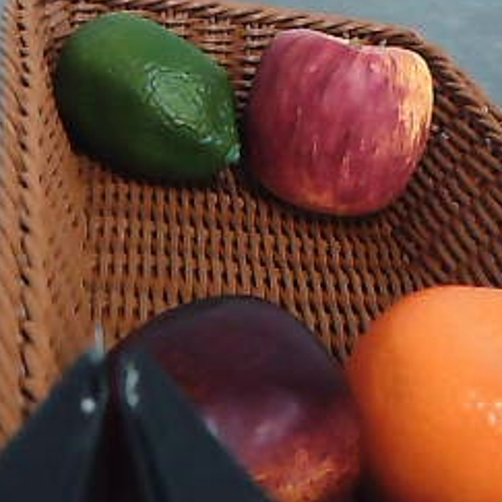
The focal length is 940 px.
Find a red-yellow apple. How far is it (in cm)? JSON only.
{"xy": [335, 108], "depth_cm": 34.1}
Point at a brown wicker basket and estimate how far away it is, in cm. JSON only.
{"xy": [102, 246], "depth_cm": 33.7}
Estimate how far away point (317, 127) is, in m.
0.344
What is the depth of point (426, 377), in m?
0.228
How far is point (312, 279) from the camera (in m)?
0.345
